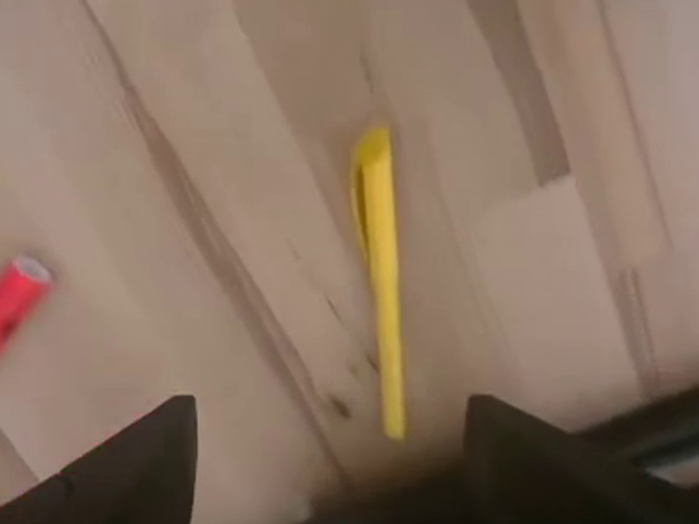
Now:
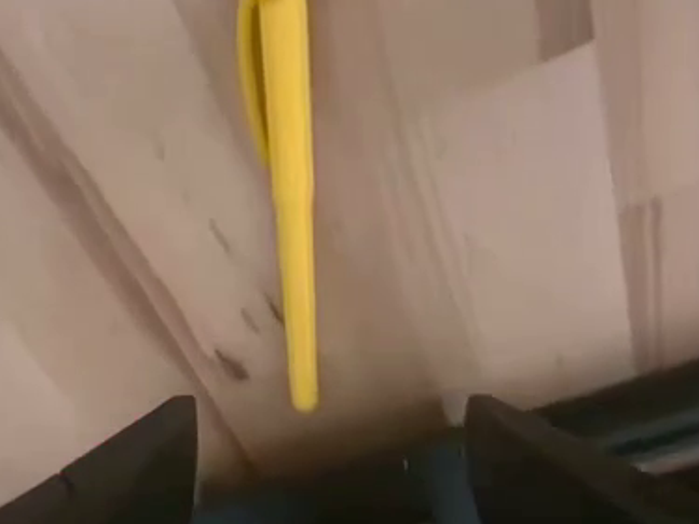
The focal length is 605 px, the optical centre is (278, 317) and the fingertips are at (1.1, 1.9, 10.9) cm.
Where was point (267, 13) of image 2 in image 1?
[368, 170]
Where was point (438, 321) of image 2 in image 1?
[492, 368]
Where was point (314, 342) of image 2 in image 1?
[401, 385]
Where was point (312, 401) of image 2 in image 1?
[400, 430]
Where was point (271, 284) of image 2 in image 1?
[369, 344]
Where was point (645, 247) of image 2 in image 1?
[632, 303]
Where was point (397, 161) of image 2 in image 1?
[454, 257]
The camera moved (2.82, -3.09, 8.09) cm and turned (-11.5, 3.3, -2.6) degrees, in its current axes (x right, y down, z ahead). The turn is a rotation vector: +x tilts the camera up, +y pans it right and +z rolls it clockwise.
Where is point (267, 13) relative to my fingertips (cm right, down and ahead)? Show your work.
Same point in image 1: (368, 170)
Lens distortion: small
With the camera's turn undone = (368, 170) rotated by (11.5, -3.3, 2.6) degrees = (348, 38)
Parallax in x = 348 - 267 = 81 px
Pixels from centre = 348 - 278 = 70 px
Depth = (focal length × move right - pixels from centre × move ahead) / parallax = (605 × 2.82 - 70 × 8.09) / 81 = (1706.1 - 566.3) / 81 = 1139.8 / 81 = 14.1 cm
Right of the camera = (x - centre x) × depth / focal length = (267 - 278) × 14.1 / 605 = -0.3 cm
Down from the camera = (y - centre y) × depth / focal length = (13 - 317) × 14.1 / 605 = -7.1 cm
Offset = (right, down, depth) - fingertips = (-0.3, -7.1, 14.1) - (1.1, 1.9, 10.9) = (-1.4, -9.0, 3.2) cm
Would the fingertips close on that exact spot? no
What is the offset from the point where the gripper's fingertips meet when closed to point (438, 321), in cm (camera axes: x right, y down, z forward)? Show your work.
Same point in image 1: (492, 368)
Lens distortion: small
With the camera's turn undone = (492, 368) rotated by (11.5, -3.3, 2.6) degrees = (454, 255)
Parallax in y = 255 - 321 = -66 px
Pixels from centre = 255 - 317 = -62 px
Depth = (focal length × move down - pixels from centre × move ahead) / parallax = (605 × (-3.09) - (-62) × 8.09) / (-66) = (-1869.45 - (-501.58)) / (-66) = -1367.87 / (-66) = 20.7 cm
Right of the camera = (x - centre x) × depth / focal length = (438 - 278) × 20.7 / 605 = 5.5 cm
Down from the camera = (y - centre y) × depth / focal length = (321 - 317) × 20.7 / 605 = 0.1 cm
Offset = (right, down, depth) - fingertips = (5.5, 0.1, 20.7) - (1.1, 1.9, 10.9) = (4.4, -1.8, 9.8) cm
Would the fingertips close on that exact spot? no
